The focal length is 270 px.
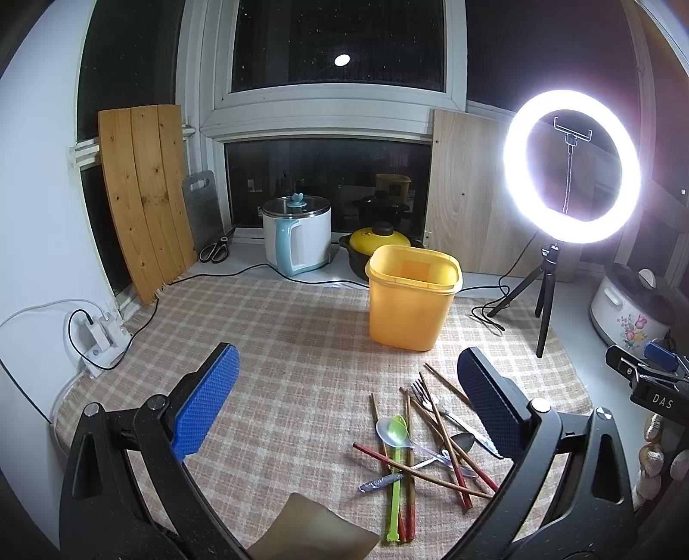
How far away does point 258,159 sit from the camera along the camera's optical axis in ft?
2.441

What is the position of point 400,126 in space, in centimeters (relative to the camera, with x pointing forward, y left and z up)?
(58.2, -13.8, 37.2)

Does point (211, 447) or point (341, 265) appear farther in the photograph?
point (341, 265)

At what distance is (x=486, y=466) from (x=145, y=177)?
845 millimetres

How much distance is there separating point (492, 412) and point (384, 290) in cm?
31.1

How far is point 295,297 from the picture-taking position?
0.586 meters

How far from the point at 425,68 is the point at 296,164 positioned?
46.9cm

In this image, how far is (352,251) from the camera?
61.3 cm

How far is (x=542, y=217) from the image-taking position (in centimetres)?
35.6

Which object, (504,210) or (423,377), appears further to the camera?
(504,210)

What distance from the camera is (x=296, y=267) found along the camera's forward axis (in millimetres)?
647

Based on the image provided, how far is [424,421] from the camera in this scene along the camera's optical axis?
1.058ft

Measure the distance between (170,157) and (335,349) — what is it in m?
0.623

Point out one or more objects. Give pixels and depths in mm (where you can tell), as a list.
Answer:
- green plastic spoon [394, 499]: 219 mm
- yellow plastic bin [411, 297]: 376 mm
- checked tablecloth [302, 345]: 465 mm
- clear spoon [390, 433]
- yellow-lidded pot [379, 241]
- kettle [297, 235]: 606 mm

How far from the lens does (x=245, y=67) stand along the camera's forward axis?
0.559 m

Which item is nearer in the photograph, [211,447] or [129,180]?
[211,447]

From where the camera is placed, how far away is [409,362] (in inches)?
16.92

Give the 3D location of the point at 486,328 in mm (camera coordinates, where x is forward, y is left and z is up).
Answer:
(494, -297, -115)
